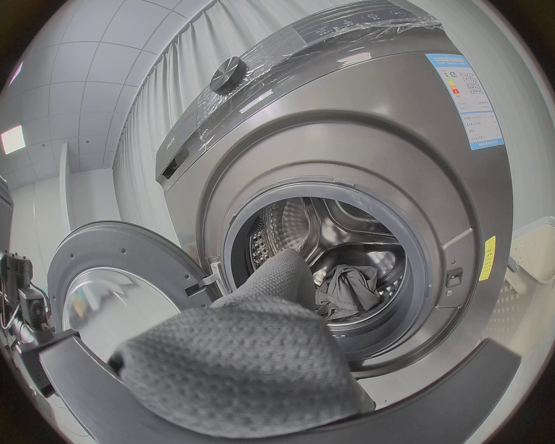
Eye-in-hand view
The scene depth at the drum @ (334,230) is 45 cm.
The spot at pixel (394,132) and the drum @ (334,230) sit about 36 cm from each other.
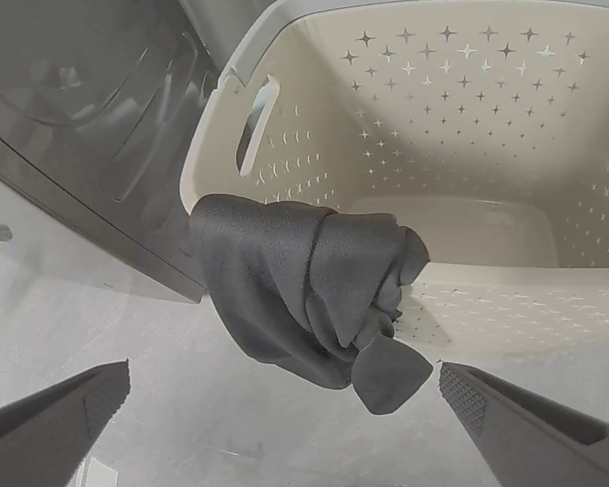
The scene depth at the spot at pixel (2,144) is 21 cm.
The spot at pixel (144,61) and the spot at pixel (492,0) sit about 42 cm from each other.
